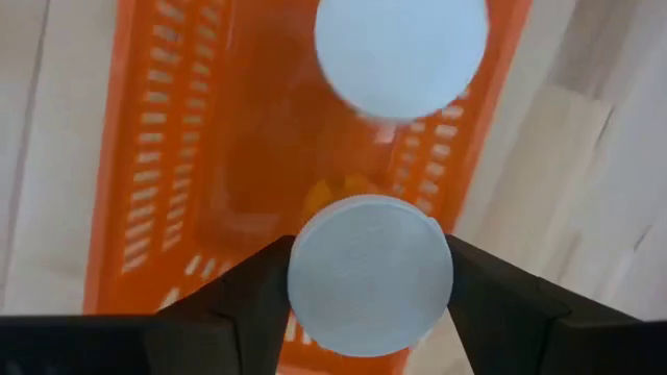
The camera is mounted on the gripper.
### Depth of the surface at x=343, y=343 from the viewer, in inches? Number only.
3.6

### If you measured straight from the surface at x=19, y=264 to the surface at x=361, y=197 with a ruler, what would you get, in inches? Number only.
7.2

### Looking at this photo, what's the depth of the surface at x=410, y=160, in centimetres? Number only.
14.5

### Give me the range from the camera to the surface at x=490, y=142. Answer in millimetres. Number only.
163

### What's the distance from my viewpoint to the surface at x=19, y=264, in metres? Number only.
0.167

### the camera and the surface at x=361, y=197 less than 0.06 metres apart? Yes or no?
no

